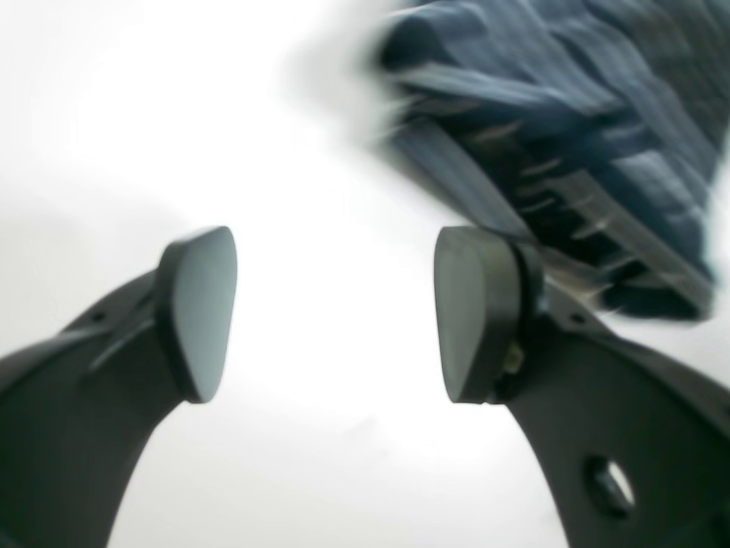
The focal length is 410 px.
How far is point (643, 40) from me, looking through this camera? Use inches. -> approximately 11.4 inches
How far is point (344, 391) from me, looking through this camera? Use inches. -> approximately 8.6 inches
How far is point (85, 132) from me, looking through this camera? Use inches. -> approximately 8.2 inches
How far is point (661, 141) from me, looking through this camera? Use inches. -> approximately 10.9 inches
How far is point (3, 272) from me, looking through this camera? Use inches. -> approximately 7.5 inches
